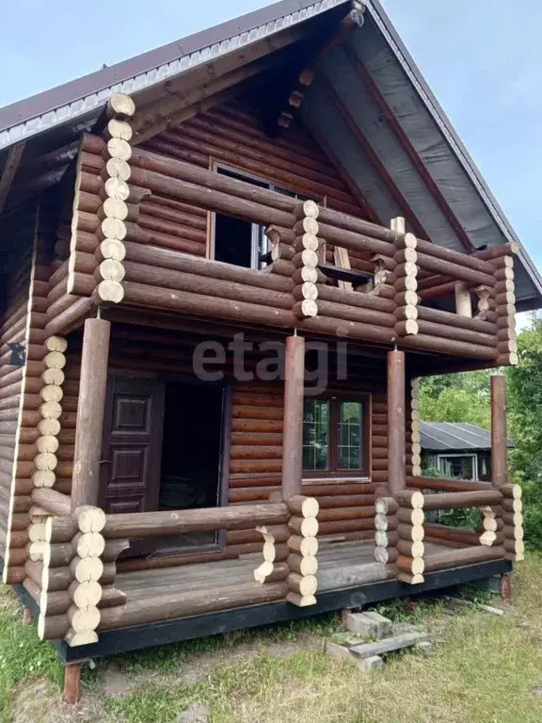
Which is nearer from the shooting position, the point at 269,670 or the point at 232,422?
the point at 269,670

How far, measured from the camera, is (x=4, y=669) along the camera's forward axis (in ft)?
17.2

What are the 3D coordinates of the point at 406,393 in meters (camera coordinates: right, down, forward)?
(2.42, 0.58, 10.33)

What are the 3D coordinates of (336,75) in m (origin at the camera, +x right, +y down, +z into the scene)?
(0.93, -4.04, 8.21)

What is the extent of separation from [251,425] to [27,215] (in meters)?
3.99

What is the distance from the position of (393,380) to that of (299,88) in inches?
174

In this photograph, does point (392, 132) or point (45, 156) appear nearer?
point (45, 156)

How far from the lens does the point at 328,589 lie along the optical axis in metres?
6.26

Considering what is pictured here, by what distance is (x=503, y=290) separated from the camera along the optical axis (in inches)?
324

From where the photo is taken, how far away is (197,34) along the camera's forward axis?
19.3 feet

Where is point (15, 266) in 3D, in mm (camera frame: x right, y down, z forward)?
(-3662, -1356, 8320)

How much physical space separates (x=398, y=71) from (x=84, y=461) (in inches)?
245

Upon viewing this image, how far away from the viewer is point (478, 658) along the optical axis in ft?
19.3

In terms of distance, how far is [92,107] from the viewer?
5152 mm

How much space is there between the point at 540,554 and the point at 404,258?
7010mm

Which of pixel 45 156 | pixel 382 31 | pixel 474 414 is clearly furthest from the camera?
pixel 474 414

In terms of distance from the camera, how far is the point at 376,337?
22.5 ft

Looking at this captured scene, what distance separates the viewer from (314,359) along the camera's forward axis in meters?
8.70

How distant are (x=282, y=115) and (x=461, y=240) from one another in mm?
3280

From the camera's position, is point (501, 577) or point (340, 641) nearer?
point (340, 641)

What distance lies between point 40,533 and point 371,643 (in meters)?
3.70

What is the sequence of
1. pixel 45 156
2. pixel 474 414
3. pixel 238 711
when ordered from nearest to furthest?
pixel 238 711 → pixel 45 156 → pixel 474 414

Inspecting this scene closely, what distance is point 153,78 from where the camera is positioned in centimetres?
557
